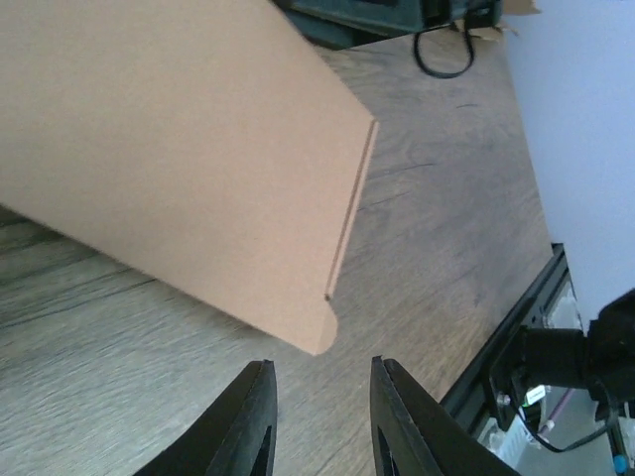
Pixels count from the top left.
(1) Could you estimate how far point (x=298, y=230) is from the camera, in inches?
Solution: Around 7.7 in
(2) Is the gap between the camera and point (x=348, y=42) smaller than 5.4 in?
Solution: No
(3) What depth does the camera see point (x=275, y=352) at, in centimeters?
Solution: Around 21.6 cm
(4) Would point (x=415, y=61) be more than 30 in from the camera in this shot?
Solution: No
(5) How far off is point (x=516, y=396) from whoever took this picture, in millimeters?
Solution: Around 399 mm
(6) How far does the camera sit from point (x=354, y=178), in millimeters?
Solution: Around 237 mm
